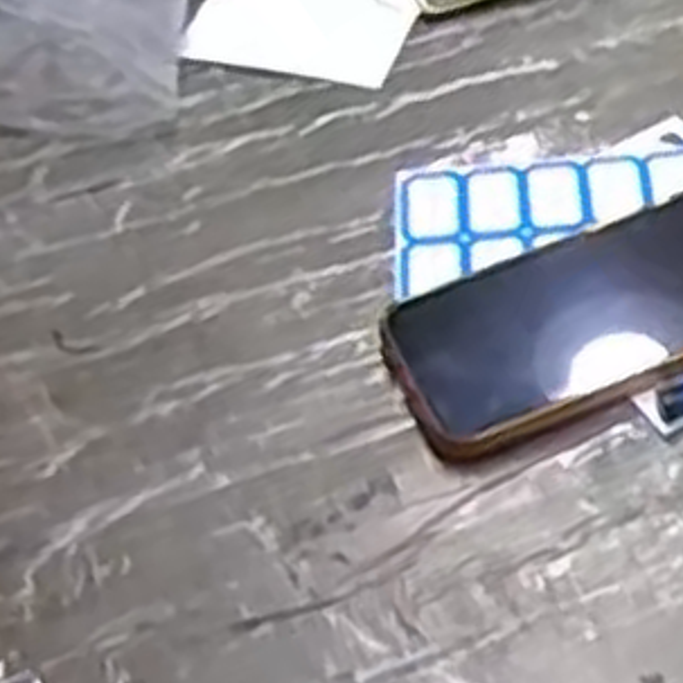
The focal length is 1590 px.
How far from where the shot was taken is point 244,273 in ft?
2.062

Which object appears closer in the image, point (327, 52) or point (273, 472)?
point (273, 472)

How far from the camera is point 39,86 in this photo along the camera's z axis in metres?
0.706

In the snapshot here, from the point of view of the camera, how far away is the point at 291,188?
2.156 feet

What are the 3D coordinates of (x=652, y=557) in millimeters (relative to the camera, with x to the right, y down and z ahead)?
(100, 69, 514)

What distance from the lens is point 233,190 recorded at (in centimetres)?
66.5

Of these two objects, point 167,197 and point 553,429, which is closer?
point 553,429

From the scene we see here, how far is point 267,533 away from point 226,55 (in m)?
0.272

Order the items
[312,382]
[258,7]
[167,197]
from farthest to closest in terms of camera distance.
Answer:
[258,7]
[167,197]
[312,382]

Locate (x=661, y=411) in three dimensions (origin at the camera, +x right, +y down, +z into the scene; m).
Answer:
(0.111, 0.024, 0.549)

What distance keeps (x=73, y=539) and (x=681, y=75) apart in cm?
32.2

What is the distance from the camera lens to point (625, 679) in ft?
1.599

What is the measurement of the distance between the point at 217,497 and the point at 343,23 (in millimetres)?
266

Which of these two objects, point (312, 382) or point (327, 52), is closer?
point (312, 382)

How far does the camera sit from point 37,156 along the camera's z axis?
69.2cm

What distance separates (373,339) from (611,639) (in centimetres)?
15.2

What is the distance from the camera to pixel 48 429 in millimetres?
587

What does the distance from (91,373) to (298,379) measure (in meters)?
0.081

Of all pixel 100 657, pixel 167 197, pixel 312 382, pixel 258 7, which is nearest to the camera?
pixel 100 657

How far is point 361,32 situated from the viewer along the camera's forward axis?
72.4 centimetres

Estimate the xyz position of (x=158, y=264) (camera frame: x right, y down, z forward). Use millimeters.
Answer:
(-73, -31, 636)

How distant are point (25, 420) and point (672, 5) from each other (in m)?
0.343

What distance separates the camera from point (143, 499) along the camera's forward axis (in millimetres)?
558
